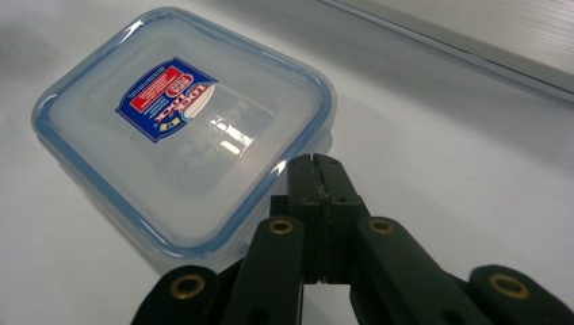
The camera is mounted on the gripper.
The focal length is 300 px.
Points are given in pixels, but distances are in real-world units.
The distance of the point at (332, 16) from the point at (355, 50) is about 0.038 meters.
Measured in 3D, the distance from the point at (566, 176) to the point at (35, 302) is 0.264 meters.
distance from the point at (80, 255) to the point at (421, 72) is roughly 0.217 meters
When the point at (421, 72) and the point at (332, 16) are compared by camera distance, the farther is the point at (332, 16).
